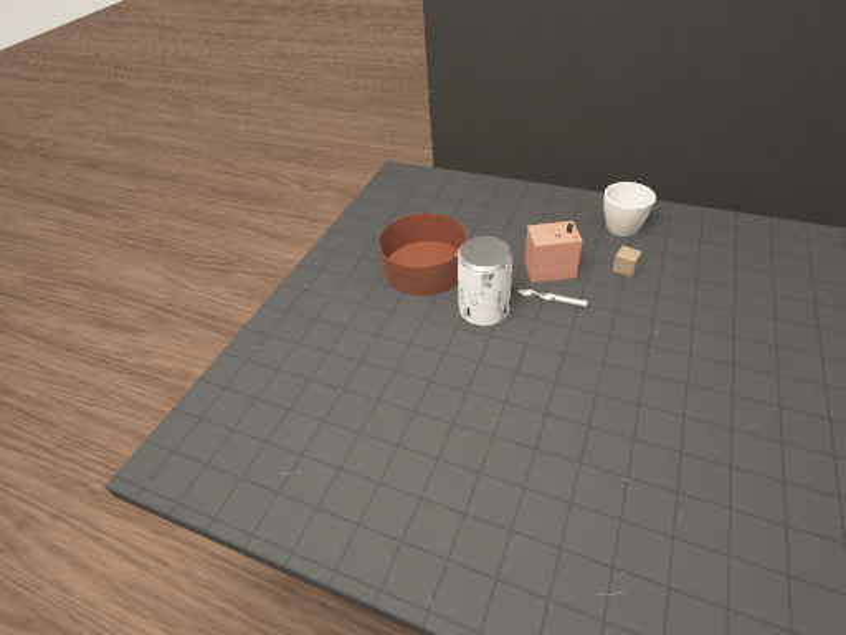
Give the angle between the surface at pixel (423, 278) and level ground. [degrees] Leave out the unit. 89
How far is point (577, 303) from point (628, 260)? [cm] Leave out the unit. 11
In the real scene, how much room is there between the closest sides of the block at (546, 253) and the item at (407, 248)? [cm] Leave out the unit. 9
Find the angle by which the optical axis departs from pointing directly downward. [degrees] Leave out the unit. 45
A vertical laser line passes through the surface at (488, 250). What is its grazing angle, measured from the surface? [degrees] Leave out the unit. 90
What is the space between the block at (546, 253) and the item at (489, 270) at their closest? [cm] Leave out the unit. 6
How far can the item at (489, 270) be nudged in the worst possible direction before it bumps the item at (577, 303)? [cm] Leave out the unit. 2
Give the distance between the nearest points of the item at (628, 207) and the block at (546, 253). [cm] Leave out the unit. 9
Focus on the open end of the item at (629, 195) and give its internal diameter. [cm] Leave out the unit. 7
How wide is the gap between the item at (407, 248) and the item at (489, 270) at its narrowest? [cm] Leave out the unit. 3
